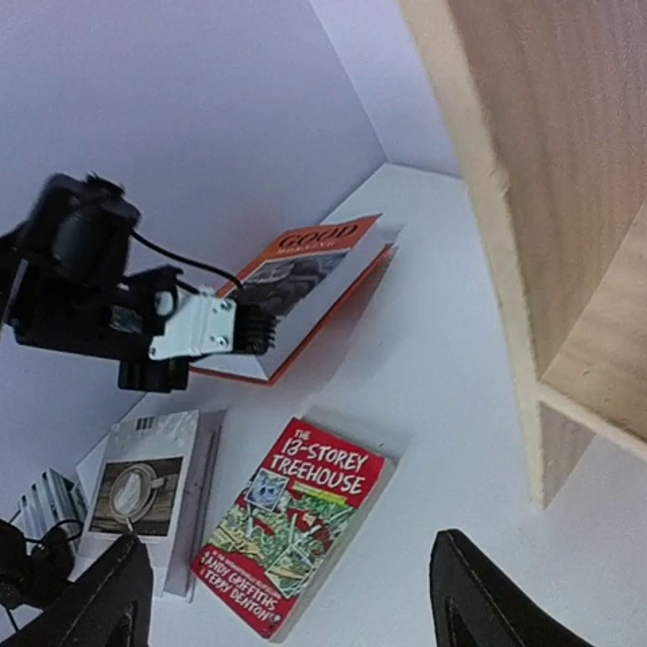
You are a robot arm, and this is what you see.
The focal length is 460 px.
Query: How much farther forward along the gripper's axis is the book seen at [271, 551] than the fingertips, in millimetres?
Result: 201 mm
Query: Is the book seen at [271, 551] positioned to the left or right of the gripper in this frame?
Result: Left
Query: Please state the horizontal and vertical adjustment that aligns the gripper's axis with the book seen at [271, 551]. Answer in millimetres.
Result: Left: 18 mm, down: 278 mm
